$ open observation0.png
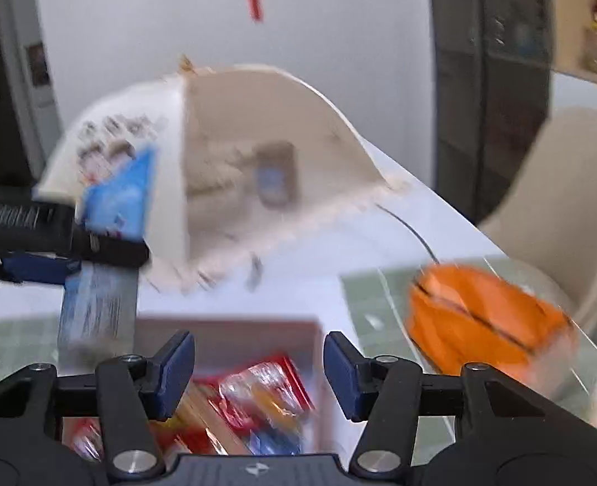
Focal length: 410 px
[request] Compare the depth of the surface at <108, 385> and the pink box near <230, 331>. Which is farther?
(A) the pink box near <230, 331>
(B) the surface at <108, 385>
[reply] A
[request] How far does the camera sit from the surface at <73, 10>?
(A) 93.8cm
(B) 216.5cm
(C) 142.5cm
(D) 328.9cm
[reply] C
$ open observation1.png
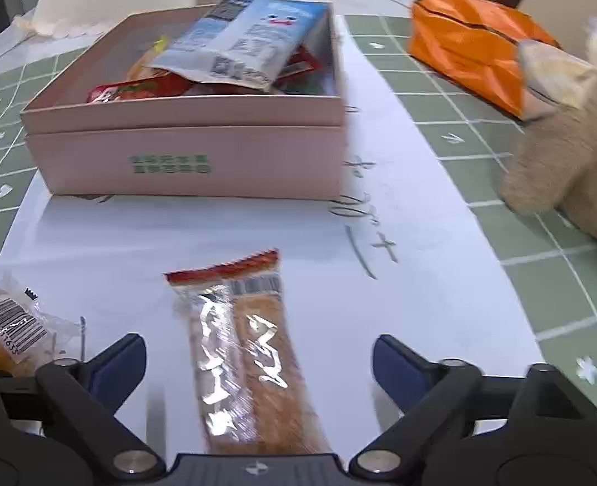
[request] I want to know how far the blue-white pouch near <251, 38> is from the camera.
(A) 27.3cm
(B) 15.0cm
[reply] A
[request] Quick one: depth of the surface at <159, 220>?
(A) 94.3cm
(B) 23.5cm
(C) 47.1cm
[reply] B
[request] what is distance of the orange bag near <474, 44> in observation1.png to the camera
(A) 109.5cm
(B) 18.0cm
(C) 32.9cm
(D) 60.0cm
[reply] C
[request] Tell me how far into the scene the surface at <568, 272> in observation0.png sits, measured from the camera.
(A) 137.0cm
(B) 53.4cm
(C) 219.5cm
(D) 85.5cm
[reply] D
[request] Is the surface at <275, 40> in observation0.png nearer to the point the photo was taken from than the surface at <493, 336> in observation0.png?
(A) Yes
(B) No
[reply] B
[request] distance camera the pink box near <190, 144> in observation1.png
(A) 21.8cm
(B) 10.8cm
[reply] A
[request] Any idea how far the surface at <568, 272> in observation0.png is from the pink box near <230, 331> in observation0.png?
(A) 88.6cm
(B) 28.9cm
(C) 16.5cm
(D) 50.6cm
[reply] A
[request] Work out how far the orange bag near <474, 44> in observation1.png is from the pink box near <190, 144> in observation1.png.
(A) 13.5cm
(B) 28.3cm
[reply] B
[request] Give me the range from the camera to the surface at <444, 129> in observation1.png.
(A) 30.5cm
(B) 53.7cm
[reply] A
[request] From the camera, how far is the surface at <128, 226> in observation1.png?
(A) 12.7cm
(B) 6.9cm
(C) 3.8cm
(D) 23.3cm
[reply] D
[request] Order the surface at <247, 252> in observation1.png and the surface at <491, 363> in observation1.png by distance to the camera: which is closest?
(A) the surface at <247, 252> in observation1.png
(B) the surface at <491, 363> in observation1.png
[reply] B
